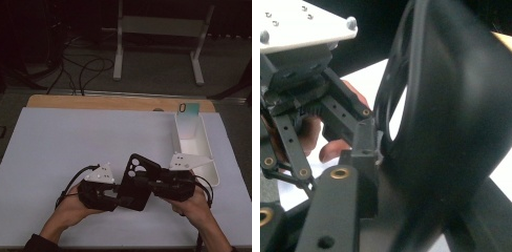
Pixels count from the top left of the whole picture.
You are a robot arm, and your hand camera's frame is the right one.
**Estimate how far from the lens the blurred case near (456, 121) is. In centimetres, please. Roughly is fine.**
5 cm.

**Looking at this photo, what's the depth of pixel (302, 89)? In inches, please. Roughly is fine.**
7 in.

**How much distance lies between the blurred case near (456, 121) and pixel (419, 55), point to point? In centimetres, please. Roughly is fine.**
2 cm.

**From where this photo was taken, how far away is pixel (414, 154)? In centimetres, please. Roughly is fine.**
7 cm.

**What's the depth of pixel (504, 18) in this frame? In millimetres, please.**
1397 mm.

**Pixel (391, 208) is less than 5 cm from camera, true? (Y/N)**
N.

